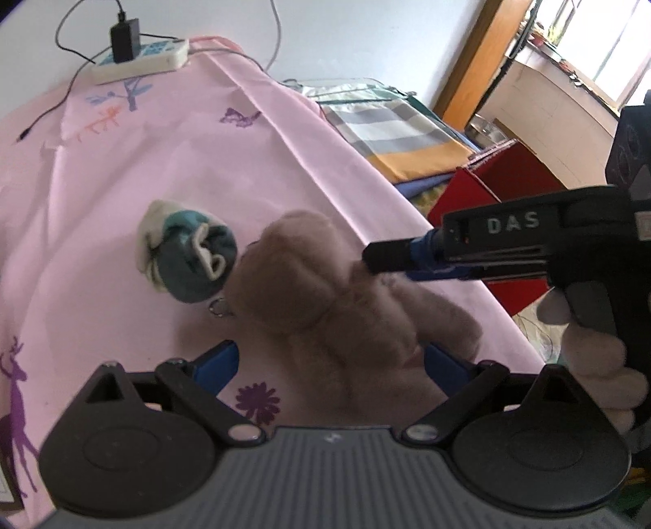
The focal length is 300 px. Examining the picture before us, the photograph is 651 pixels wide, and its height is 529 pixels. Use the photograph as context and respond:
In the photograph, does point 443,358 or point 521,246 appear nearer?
point 521,246

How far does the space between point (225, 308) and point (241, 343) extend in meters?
0.026

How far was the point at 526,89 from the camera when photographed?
1.589m

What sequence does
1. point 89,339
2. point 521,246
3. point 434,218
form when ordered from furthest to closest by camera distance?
point 434,218
point 89,339
point 521,246

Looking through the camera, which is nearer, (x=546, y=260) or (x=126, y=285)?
(x=546, y=260)

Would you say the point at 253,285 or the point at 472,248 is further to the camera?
the point at 253,285

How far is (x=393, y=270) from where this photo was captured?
0.168 m

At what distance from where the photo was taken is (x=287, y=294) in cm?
14.5

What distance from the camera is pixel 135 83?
0.312m

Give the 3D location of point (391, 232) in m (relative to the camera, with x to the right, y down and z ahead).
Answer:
(0.048, -0.032, 0.253)

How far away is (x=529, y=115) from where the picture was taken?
5.566 feet

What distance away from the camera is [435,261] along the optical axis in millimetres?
142

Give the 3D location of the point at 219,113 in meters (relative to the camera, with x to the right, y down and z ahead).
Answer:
(-0.132, -0.179, 0.295)

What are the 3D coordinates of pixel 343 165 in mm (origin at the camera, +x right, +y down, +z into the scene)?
(8, -105, 288)

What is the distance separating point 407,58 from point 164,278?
40.53 inches

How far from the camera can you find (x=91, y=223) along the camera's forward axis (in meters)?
0.180

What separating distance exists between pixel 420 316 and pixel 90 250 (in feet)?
0.771

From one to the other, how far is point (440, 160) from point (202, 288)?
0.482 meters

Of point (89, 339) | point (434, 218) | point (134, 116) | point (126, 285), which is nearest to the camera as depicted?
point (89, 339)

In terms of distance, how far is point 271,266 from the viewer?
144mm

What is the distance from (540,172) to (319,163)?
1.476 feet

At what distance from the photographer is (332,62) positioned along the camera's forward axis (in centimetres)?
68.2
